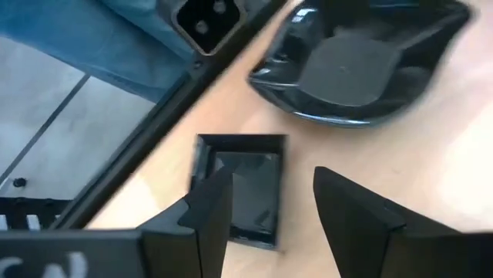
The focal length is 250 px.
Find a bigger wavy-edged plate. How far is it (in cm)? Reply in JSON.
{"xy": [362, 66], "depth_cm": 14.4}
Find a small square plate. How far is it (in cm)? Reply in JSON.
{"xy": [246, 185], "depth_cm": 15.9}
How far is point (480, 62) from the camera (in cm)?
13.1
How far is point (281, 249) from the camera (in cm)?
14.3
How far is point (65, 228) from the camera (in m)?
0.214
